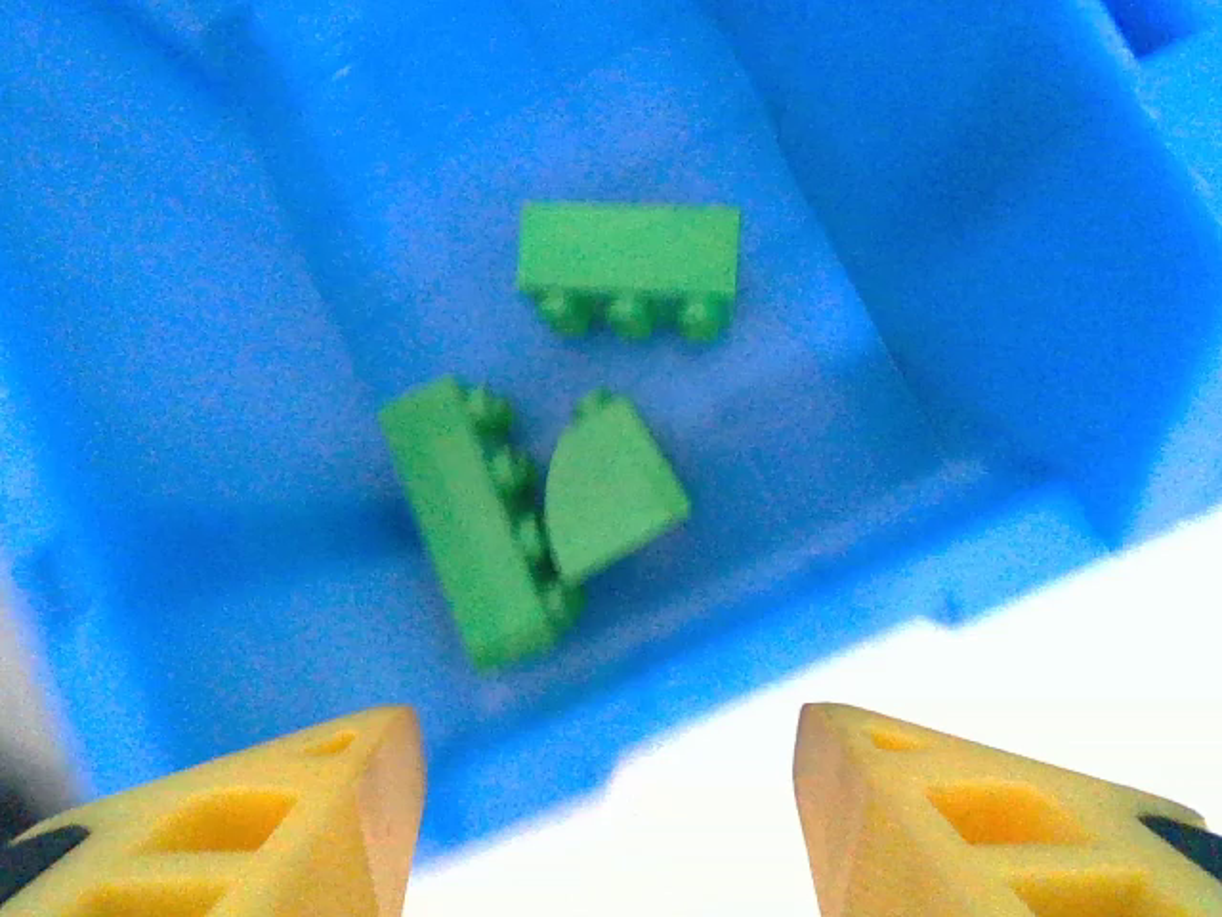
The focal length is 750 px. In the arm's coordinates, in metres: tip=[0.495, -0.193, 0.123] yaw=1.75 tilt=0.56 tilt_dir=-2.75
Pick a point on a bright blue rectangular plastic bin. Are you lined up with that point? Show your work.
Bright blue rectangular plastic bin: at (287, 230)
Where the gripper would land: (637, 678)
Offset right in the picture ≈ -0.099 m
Offset up in the picture ≈ 0.109 m
Picture right, in the arm's axes = (cos(yaw), sin(yaw)) = (cos(1.75), sin(1.75)) = (-0.178, 0.984)
Picture up, in the arm's axes = (-sin(yaw), cos(yaw)) = (-0.984, -0.178)
Move = offset right × picture right + offset up × picture up = -0.099 × (-0.178, 0.984) + 0.109 × (-0.984, -0.178) = (-0.090, -0.117) m
Target = tip + move = (0.495, -0.193) + (-0.090, -0.117) = (0.405, -0.310) m
Length of the move = √((-0.090)² + (-0.117)²) = 0.148 m
Lined up (within 0.02 m)? 0.148 ≥ 0.02, so no
